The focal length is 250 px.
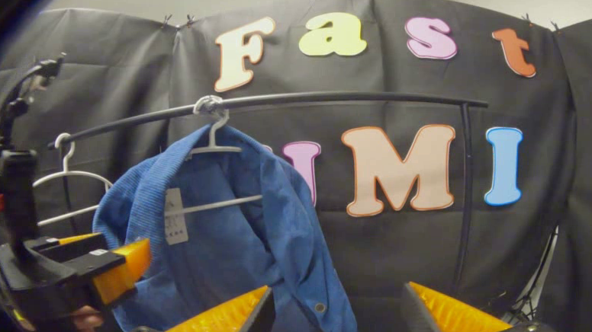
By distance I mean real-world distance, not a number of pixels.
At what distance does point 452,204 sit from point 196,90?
1.019 m

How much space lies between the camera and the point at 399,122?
0.681 metres

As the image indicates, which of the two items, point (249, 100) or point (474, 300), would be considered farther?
point (474, 300)

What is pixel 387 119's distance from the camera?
2.264ft

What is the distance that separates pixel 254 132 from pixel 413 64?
0.587 meters

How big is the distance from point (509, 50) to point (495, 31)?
107 millimetres

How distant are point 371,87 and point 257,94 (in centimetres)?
37.4

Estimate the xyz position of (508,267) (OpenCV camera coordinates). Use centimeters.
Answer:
(77.0, 41.4, 56.9)

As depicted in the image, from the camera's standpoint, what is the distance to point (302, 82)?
0.767 meters

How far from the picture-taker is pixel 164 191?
0.272 m

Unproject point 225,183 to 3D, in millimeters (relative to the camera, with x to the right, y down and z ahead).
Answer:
(-120, 31, 402)

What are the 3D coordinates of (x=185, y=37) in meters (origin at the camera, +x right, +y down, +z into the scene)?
(-0.535, -0.672, 0.891)

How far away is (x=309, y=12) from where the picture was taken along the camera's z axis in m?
0.768

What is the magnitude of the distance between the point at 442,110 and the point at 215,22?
3.247 ft

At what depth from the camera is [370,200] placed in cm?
71.3

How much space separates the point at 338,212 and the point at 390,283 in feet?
1.108

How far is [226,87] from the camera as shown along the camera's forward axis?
2.724 feet

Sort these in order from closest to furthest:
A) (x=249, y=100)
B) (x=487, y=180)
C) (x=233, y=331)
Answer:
1. (x=233, y=331)
2. (x=249, y=100)
3. (x=487, y=180)

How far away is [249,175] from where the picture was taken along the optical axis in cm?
41.1

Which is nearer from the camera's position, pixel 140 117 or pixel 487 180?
pixel 140 117

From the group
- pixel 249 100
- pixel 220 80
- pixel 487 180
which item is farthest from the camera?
pixel 220 80

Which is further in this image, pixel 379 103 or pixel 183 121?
pixel 183 121

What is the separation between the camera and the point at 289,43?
0.781 meters
